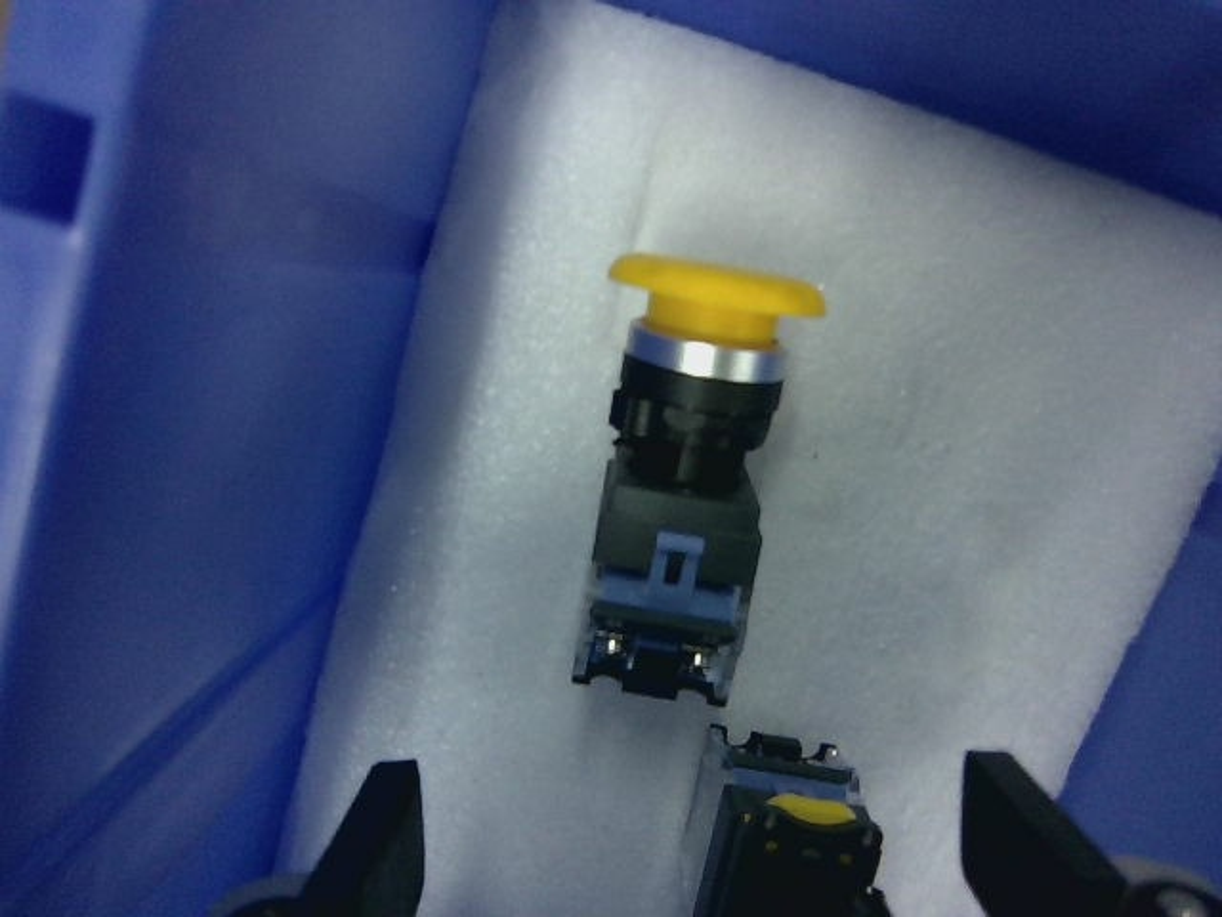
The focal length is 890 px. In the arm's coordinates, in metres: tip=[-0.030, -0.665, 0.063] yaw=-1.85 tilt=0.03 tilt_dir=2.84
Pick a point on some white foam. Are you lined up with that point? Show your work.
White foam: at (982, 469)
Where the gripper would land: (673, 696)
Offset right in the picture ≈ 0.067 m
Offset up in the picture ≈ 0.050 m
Picture right, in the arm's axes = (cos(yaw), sin(yaw)) = (cos(-1.85), sin(-1.85)) = (-0.276, -0.961)
Picture up, in the arm's axes = (-sin(yaw), cos(yaw)) = (0.961, -0.276)
Move = offset right × picture right + offset up × picture up = 0.067 × (-0.276, -0.961) + 0.050 × (0.961, -0.276) = (0.030, -0.078) m
New position = tip + move = (-0.030, -0.665) + (0.030, -0.078) = (0.000, -0.743) m
Length of the move = √(0.030² + (-0.078)²) = 0.084 m
Lined up (within 0.02 m)? 0.084 ≥ 0.02, so no
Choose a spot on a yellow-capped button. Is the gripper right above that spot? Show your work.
Yellow-capped button: at (715, 304)
Where the gripper would land: (673, 696)
Offset right in the picture ≈ 0.006 m
Offset up in the picture ≈ 0.085 m
Picture right, in the arm's axes = (cos(yaw), sin(yaw)) = (cos(-1.85), sin(-1.85)) = (-0.276, -0.961)
Picture up, in the arm's axes = (-sin(yaw), cos(yaw)) = (0.961, -0.276)
Move = offset right × picture right + offset up × picture up = 0.006 × (-0.276, -0.961) + 0.085 × (0.961, -0.276) = (0.080, -0.029) m
New position = tip + move = (-0.030, -0.665) + (0.080, -0.029) = (0.050, -0.694) m
Length of the move = √(0.080² + (-0.029)²) = 0.085 m
Lined up (within 0.02 m)? 0.085 ≥ 0.02, so no
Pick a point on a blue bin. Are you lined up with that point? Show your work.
Blue bin: at (226, 170)
Where the gripper would land: (673, 696)
Offset right in the picture ≈ -0.053 m
Offset up in the picture ≈ 0.099 m
Picture right, in the arm's axes = (cos(yaw), sin(yaw)) = (cos(-1.85), sin(-1.85)) = (-0.276, -0.961)
Picture up, in the arm's axes = (-sin(yaw), cos(yaw)) = (0.961, -0.276)
Move = offset right × picture right + offset up × picture up = -0.053 × (-0.276, -0.961) + 0.099 × (0.961, -0.276) = (0.110, 0.024) m
New position = tip + move = (-0.030, -0.665) + (0.110, 0.024) = (0.080, -0.641) m
Length of the move = √(0.110² + 0.024²) = 0.113 m
Lined up (within 0.02 m)? 0.113 ≥ 0.02, so no
